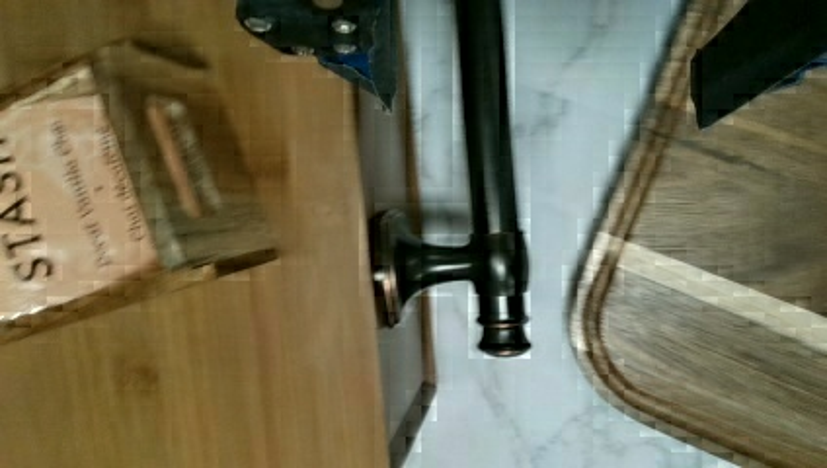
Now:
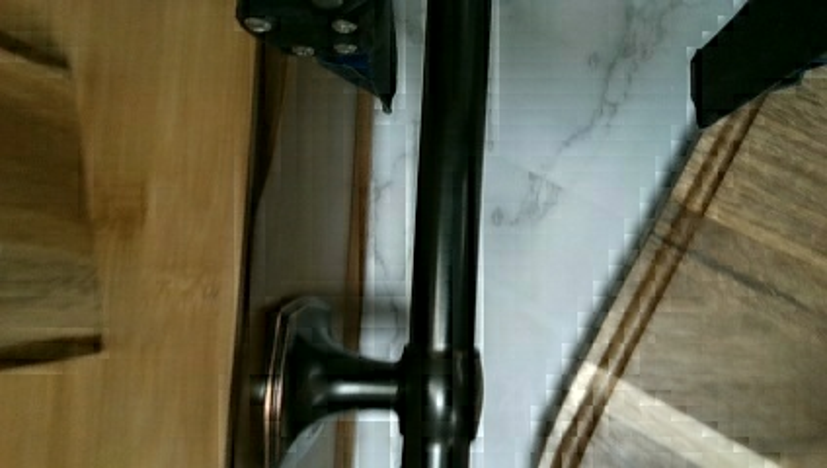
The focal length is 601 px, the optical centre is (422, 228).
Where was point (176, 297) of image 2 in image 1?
[321, 216]
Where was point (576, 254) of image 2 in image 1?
[584, 152]
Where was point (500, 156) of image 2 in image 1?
[516, 81]
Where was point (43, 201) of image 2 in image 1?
[228, 164]
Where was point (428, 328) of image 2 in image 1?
[486, 220]
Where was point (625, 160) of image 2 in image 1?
[616, 71]
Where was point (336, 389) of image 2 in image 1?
[429, 269]
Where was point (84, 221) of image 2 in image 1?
[249, 174]
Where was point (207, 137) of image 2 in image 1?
[324, 104]
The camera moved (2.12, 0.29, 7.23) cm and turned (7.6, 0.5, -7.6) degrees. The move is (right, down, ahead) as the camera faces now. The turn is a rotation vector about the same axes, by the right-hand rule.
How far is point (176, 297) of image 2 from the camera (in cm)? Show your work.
Same point in image 1: (321, 216)
Lens distortion: small
Without the rotation = (321, 216) rotated by (-7.6, -0.5, 7.6) degrees = (312, 282)
Parallax in x = 312 - 176 = 136 px
Pixels from centre = 312 - 422 = -110 px
Depth = (focal length * move right - pixels from centre * move ahead) / parallax = (601 * 2.12 - (-110) * 7.23) / 136 = (1274.12 - (-795.3)) / 136 = 2069.42 / 136 = 15.2 cm
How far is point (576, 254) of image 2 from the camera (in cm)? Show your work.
Same point in image 1: (584, 152)
Lens distortion: small
Without the rotation = (584, 152) rotated by (-7.6, -0.5, 7.6) degrees = (581, 253)
Parallax in x = 581 - 576 = 5 px, too small to triangulate
Estimated depth ~ 26.0 cm
